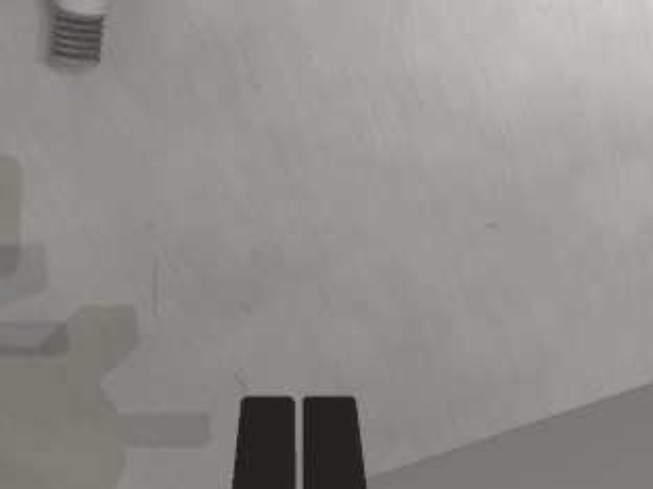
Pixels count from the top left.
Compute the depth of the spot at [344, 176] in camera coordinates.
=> around 22.4 centimeters
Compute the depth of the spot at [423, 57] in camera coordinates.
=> around 21.3 centimeters
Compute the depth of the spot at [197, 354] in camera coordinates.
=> around 24.2 centimeters
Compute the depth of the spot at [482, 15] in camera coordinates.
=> around 21.0 centimeters
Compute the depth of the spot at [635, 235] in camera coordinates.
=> around 23.2 centimeters
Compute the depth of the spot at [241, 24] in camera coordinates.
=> around 20.8 centimeters
